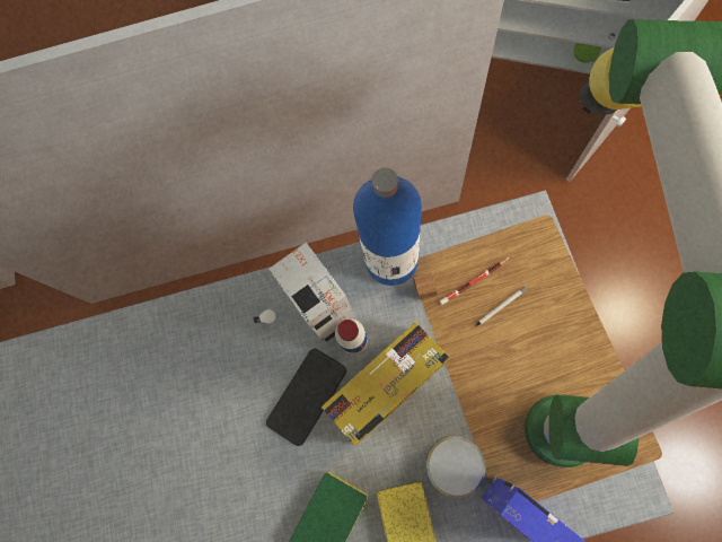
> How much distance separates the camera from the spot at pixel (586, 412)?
Around 0.629 m.
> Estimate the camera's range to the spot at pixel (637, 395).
Around 0.498 m.
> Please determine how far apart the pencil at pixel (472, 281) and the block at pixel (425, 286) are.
~0.080 m
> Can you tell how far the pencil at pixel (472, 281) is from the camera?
Depth: 0.915 m.
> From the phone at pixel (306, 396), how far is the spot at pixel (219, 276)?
Roughly 0.939 m in a straight line.
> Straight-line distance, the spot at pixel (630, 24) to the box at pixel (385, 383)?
It comes to 0.535 m.
